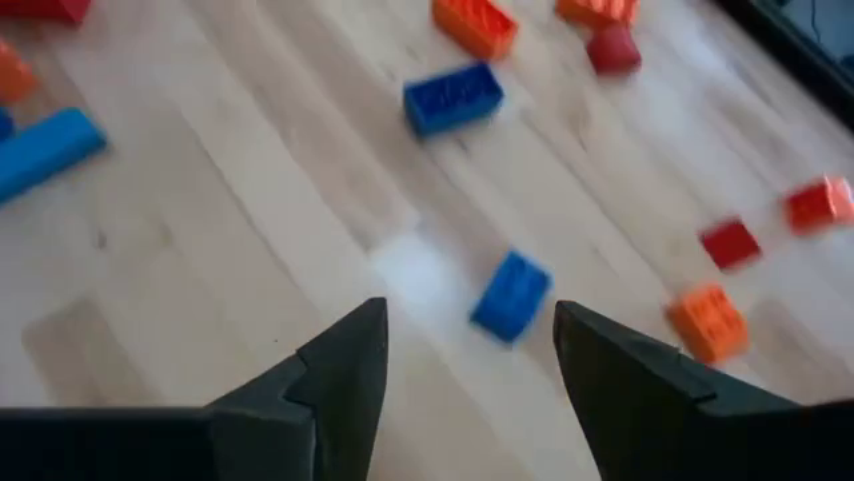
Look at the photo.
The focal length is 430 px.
If the blue block at [455, 98] and the blue brick at [58, 142] swapped places, which way would the blue brick at [58, 142] have to move across the image, left or right?
right
Assuming x increases rightward, does the blue brick at [58, 142] have a larger x-coordinate than the image's centre pixel?
no
